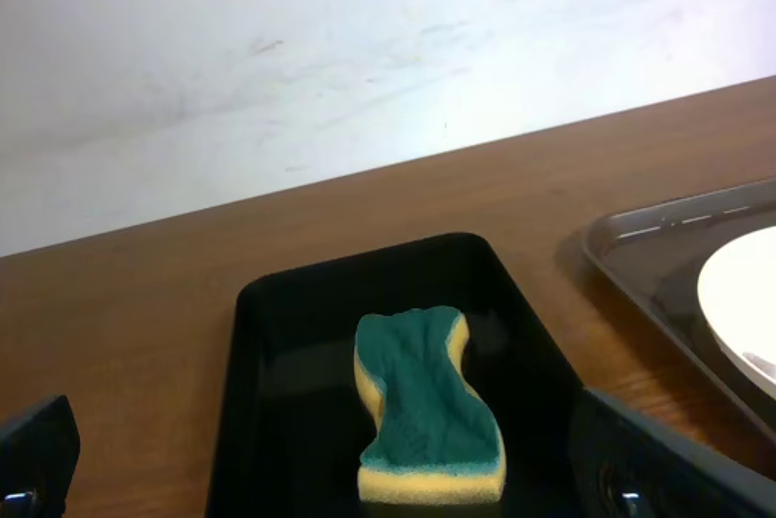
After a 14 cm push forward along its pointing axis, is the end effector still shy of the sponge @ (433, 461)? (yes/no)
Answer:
no
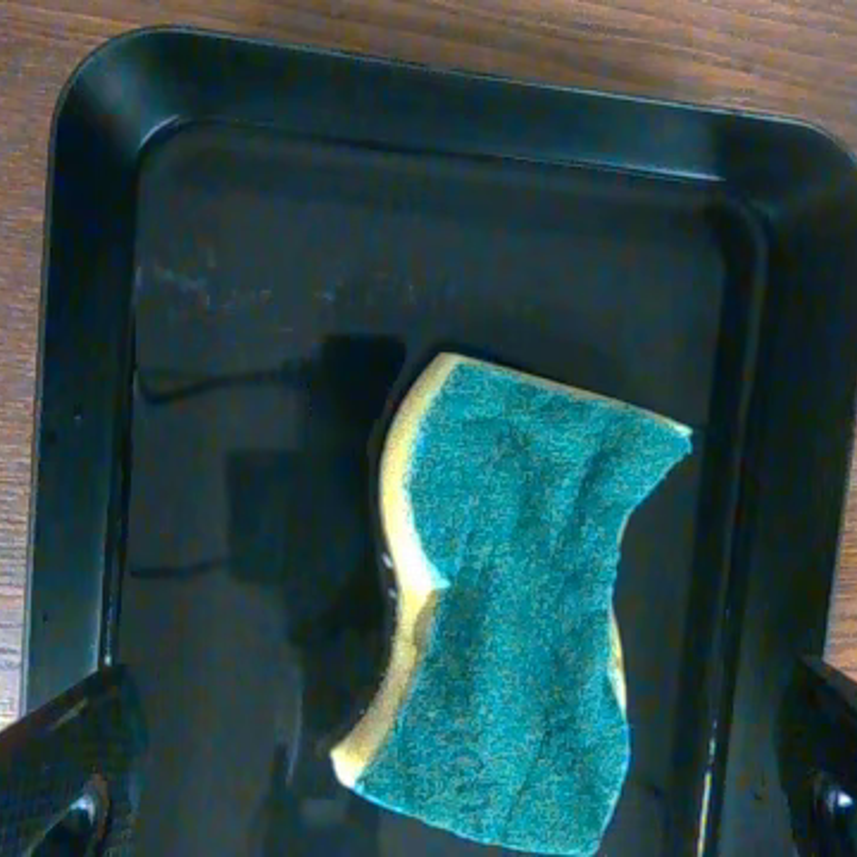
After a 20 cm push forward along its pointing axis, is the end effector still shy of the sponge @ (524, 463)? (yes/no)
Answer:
no
